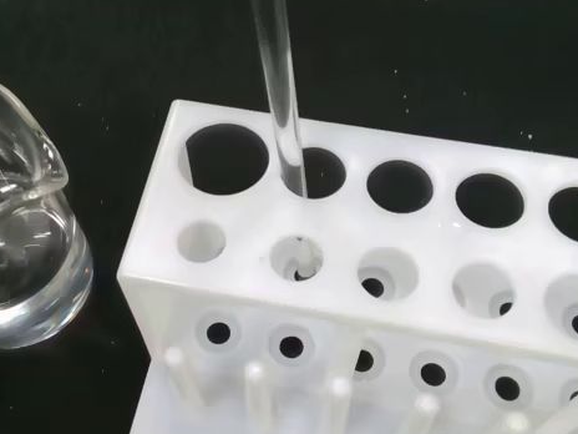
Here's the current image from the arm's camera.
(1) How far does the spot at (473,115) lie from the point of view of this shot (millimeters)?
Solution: roughly 372 mm
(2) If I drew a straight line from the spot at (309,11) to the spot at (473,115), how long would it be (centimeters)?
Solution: roughly 10.3 cm
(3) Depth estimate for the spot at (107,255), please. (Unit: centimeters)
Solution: roughly 33.2 cm
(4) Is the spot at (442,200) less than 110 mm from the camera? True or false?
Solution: false
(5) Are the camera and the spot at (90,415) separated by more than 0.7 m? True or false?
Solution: false
